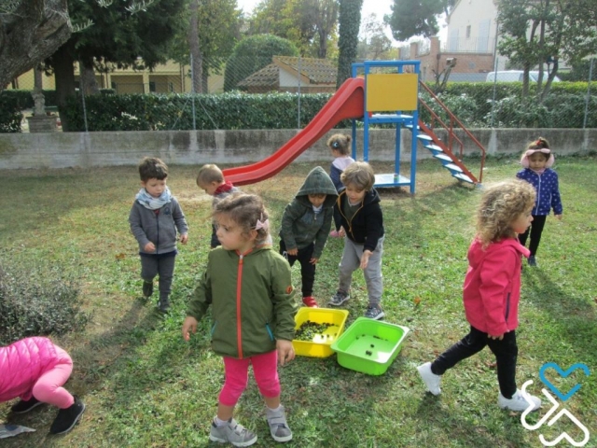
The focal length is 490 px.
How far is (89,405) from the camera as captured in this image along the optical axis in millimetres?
3141

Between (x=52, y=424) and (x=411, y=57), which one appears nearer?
(x=52, y=424)

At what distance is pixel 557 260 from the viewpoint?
557cm

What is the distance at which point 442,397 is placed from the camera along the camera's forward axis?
3213 mm

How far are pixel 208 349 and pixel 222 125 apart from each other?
9783 millimetres

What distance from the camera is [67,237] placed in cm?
648

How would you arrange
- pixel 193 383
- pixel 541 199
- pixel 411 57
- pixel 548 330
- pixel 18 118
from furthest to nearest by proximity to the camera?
pixel 411 57
pixel 18 118
pixel 541 199
pixel 548 330
pixel 193 383

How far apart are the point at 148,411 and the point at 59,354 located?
660 millimetres

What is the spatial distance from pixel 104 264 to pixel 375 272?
3.15m

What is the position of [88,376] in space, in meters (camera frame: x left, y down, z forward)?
(1.49, 1.08, 3.44)

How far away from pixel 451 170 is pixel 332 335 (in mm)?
6616

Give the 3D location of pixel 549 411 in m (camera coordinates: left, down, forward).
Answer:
(-1.56, 1.16, 3.02)

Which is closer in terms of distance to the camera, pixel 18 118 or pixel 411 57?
pixel 18 118

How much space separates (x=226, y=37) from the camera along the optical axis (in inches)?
1166

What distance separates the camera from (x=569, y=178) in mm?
9977

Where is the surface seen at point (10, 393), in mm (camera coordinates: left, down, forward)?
(1613, 949, 2723)

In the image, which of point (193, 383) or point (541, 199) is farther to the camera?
point (541, 199)

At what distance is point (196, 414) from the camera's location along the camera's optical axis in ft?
10.0

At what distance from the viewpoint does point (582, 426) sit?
9.57ft

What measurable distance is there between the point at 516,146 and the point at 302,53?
28815 millimetres

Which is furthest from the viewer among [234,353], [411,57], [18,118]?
[411,57]

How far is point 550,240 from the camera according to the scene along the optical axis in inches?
247

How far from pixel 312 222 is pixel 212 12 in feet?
83.0
